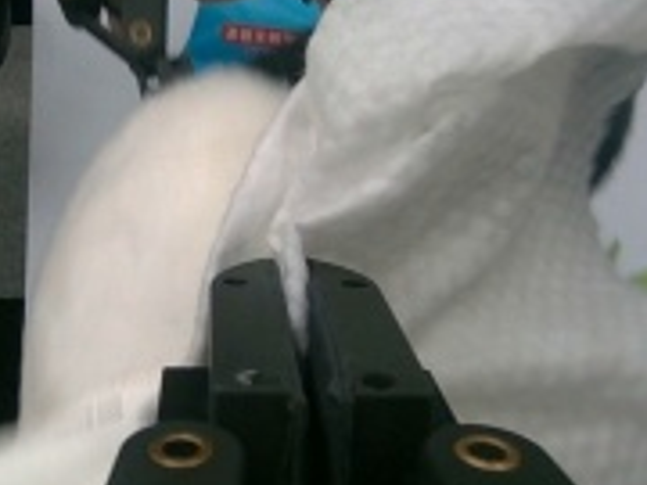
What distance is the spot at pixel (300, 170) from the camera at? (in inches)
Approximately 4.4 in.
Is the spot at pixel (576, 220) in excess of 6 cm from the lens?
Yes.
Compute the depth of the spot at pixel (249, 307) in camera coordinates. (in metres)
Looks like 0.093 m.
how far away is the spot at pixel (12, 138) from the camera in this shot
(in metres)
I'd say 1.432 m.
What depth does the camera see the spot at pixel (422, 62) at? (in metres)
Roughly 0.099 m.
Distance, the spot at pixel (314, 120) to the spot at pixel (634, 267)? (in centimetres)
Somewhere around 33.0 cm.
